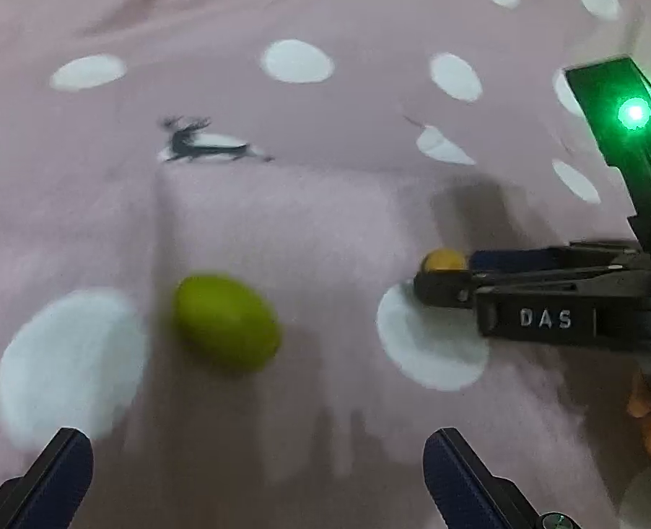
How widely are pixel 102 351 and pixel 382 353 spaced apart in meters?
0.13

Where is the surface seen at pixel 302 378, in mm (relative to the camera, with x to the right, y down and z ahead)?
(-10, 52, 198)

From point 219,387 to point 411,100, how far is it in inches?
14.42

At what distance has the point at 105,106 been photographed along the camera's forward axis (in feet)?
1.01

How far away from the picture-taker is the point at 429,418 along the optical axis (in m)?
0.20

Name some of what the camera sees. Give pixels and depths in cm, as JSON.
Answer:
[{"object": "green fruit", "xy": [225, 331], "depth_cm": 17.3}]

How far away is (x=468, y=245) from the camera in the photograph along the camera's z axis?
11.17 inches

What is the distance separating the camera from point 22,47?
32.4 centimetres

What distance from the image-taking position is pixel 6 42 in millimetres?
314

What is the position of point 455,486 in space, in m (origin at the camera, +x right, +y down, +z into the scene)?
(0.032, 0.051, 0.093)

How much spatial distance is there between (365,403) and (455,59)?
46.3cm

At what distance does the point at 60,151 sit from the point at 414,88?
361 millimetres

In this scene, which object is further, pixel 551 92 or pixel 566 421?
pixel 551 92

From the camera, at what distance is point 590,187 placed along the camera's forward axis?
452 mm

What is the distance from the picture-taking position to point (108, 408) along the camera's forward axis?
0.14 meters

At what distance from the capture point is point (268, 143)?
0.32 meters

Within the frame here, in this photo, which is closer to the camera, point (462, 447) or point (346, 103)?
point (462, 447)

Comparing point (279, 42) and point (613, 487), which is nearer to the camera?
point (613, 487)
